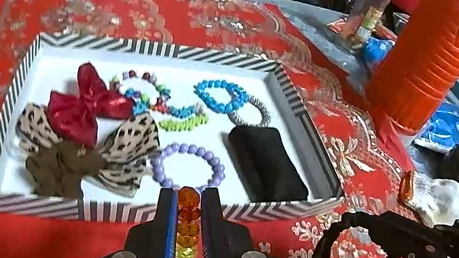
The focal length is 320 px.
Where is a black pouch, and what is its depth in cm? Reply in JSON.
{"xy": [266, 168], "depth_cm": 29.9}
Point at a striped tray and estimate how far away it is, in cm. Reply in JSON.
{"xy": [48, 68], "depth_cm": 36.3}
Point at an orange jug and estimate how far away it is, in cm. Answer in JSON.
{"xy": [443, 35], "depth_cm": 32.6}
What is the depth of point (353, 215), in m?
0.19
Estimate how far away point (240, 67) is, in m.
0.44
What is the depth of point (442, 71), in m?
0.35
